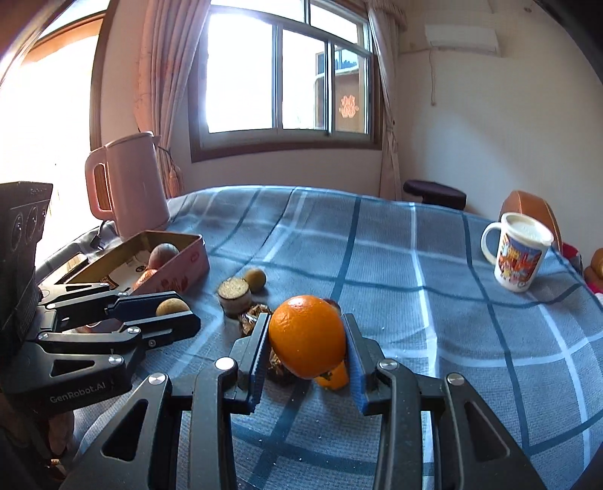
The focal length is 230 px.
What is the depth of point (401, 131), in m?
2.099
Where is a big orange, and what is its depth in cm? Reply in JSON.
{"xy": [307, 336], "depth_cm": 9.2}
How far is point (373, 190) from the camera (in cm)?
225.5
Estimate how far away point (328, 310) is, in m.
0.101
